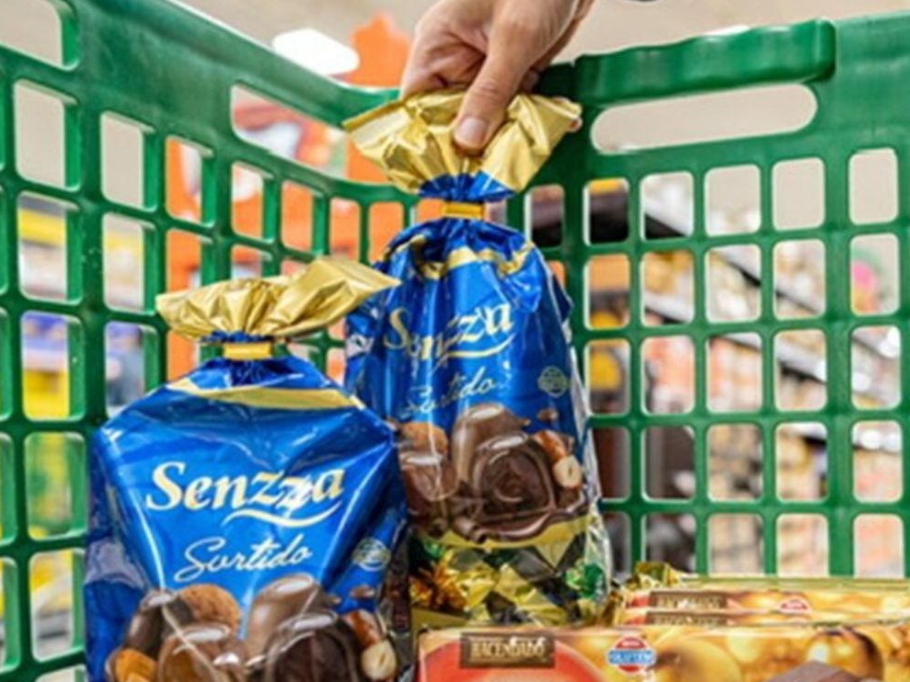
- nearer the camera? the spot at (x=357, y=676) or the second blue candy bag at (x=479, y=379)
- the spot at (x=357, y=676)
- Who's closer to the camera, the spot at (x=432, y=76) or the spot at (x=190, y=485)?
- the spot at (x=190, y=485)
- How much distance separates the camera from the gold foil bag twist at (x=272, y=303)? A rough figure will do.
- 613 mm
